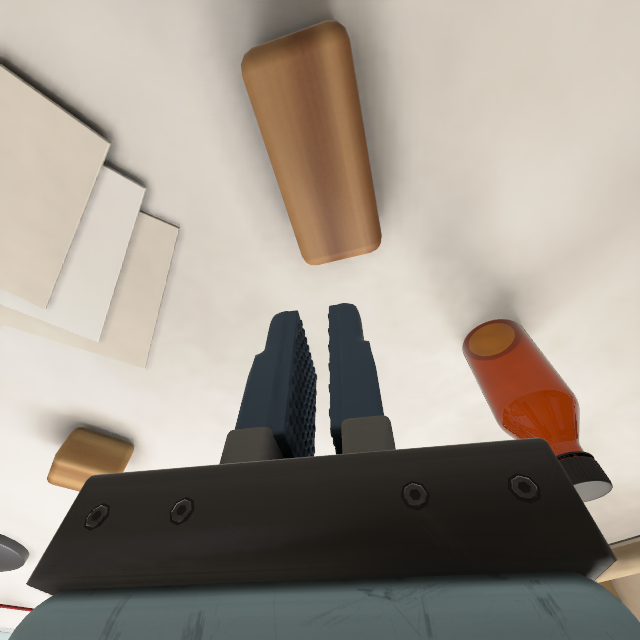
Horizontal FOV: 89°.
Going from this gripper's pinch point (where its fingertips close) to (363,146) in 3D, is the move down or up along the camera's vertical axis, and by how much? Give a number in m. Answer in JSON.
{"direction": "up", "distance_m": 0.112}

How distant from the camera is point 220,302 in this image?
0.30 metres

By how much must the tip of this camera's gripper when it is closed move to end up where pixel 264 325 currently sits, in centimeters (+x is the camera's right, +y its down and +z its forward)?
(-5.6, -0.4, 19.0)

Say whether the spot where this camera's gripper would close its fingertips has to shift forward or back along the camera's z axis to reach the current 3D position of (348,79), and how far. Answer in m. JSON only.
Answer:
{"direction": "forward", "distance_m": 0.040}

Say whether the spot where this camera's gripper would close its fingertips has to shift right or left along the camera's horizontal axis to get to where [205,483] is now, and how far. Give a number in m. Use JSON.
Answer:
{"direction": "left", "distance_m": 0.024}

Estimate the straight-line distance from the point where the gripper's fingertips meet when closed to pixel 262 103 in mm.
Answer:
139

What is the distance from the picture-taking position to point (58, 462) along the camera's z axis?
391mm

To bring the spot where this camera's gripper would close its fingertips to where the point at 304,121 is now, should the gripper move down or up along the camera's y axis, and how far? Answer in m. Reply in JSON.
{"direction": "up", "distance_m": 0.121}

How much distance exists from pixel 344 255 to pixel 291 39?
12.1cm

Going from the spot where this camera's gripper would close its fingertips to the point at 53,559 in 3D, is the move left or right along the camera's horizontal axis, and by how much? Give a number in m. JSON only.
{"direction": "left", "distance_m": 0.049}

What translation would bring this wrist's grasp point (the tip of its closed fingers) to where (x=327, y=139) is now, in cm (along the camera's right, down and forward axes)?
(0.3, -11.3, 5.5)

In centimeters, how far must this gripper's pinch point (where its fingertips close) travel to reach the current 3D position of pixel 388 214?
16.1

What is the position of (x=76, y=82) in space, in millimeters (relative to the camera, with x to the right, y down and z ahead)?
(-153, -149, 204)

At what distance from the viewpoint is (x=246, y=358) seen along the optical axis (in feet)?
1.15

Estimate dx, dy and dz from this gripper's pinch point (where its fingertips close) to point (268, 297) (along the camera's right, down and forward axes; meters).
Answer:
(-0.049, -0.031, 0.170)

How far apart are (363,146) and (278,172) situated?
5.3cm

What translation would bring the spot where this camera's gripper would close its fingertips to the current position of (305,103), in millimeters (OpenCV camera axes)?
(-9, -127, 45)

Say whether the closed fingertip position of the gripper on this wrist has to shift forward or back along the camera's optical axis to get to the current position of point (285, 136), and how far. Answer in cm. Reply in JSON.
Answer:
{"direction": "forward", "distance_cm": 5.5}

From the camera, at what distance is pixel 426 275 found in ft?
0.94
